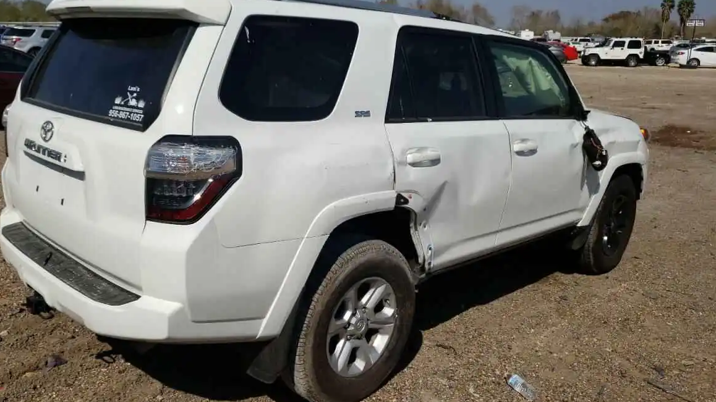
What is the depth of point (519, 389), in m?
3.428
